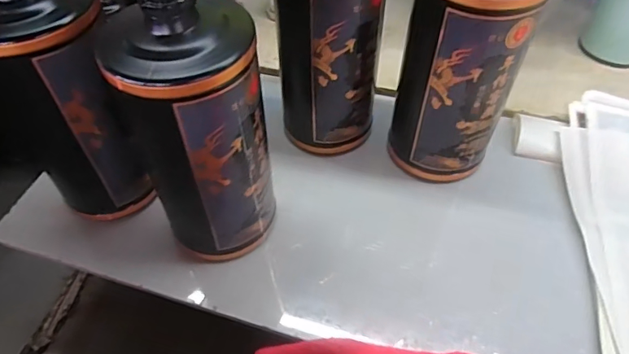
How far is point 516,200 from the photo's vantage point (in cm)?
37.1

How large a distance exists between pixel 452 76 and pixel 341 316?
174mm

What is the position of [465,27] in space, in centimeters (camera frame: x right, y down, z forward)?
(8.8, -8.8, 27.0)

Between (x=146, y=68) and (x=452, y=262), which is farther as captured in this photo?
(x=452, y=262)

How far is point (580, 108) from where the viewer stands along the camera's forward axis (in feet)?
1.30

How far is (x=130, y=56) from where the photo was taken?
0.22 m

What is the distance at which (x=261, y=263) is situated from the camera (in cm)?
33.0

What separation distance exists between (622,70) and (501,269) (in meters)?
0.27

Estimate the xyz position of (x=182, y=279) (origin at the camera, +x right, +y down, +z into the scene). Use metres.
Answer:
(-0.093, 0.072, 0.323)

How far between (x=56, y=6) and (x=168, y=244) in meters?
0.18

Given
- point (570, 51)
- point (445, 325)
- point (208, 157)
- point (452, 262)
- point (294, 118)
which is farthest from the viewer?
point (570, 51)

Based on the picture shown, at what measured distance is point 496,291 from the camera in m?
0.33

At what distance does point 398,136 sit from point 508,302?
0.481 feet

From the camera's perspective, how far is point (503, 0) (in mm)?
266

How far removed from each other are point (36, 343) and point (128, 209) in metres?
0.18

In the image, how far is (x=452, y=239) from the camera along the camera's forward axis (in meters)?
0.35

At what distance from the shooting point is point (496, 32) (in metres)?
0.27

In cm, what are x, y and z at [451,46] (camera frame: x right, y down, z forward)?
(8.4, -8.0, 28.3)

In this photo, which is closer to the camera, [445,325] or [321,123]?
[445,325]

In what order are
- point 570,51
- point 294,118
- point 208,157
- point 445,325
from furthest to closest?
point 570,51
point 294,118
point 445,325
point 208,157

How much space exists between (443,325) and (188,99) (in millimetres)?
217

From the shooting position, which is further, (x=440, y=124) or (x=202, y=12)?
(x=440, y=124)

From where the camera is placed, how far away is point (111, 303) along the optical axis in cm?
43.4
